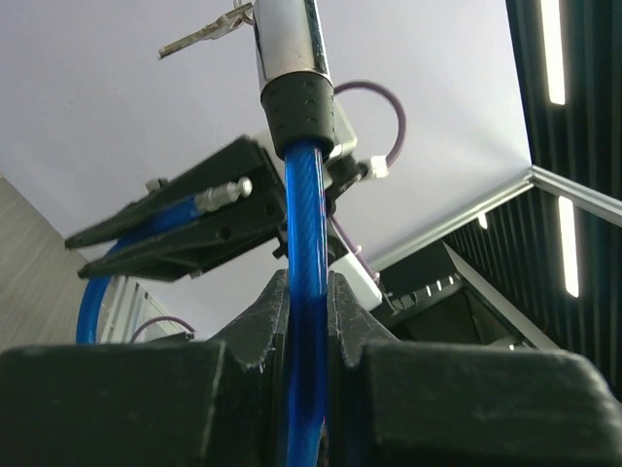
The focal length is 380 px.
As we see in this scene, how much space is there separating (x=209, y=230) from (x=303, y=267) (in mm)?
134

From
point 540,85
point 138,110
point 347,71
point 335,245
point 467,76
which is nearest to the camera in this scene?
point 335,245

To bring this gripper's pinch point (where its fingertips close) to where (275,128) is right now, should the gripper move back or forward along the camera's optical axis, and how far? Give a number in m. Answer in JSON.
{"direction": "back", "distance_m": 0.024}

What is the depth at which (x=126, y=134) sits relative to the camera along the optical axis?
0.665m

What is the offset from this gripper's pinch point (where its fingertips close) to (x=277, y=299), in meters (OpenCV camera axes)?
(-0.007, 0.001, -0.040)

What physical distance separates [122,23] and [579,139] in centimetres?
227.8

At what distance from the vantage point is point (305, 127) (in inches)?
4.74

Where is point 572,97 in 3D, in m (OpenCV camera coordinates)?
(1.355, -0.712, 1.951)

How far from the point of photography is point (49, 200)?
68.1cm

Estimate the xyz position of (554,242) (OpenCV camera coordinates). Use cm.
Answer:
(165.7, 5.0, 257.3)

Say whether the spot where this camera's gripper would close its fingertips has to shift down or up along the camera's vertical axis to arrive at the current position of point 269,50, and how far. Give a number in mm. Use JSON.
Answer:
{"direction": "up", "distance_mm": 81}

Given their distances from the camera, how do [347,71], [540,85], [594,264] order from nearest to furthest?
[347,71] → [540,85] → [594,264]

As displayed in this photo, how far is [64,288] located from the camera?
1.938 feet

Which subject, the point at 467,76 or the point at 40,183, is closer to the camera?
the point at 40,183

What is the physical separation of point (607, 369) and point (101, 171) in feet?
11.067

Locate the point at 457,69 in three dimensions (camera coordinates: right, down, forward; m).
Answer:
(0.290, -0.329, 0.752)

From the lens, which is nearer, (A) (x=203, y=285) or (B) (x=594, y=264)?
(A) (x=203, y=285)

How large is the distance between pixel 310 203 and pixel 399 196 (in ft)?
2.506

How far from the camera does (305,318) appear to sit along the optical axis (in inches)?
4.36

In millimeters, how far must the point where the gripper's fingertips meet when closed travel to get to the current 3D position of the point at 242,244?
130

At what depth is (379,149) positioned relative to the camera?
80.0 centimetres

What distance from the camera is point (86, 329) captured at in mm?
215

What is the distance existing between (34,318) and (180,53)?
0.459m

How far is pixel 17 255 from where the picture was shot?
537 mm

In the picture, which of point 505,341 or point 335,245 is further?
point 505,341

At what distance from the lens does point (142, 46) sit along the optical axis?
61.0 cm

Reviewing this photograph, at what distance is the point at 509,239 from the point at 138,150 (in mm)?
3078
